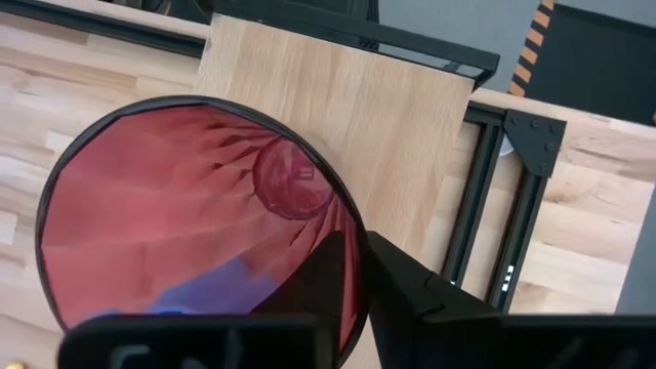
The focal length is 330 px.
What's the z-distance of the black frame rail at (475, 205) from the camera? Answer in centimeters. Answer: The depth is 36.3 centimeters.
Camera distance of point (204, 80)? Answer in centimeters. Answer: Approximately 24.9 centimeters.
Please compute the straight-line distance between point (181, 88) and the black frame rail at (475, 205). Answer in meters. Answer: Roughly 0.372 meters.
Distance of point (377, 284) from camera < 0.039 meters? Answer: Nope.
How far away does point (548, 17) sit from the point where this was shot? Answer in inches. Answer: Looks like 44.7 inches.
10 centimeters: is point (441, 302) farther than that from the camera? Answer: Nope.
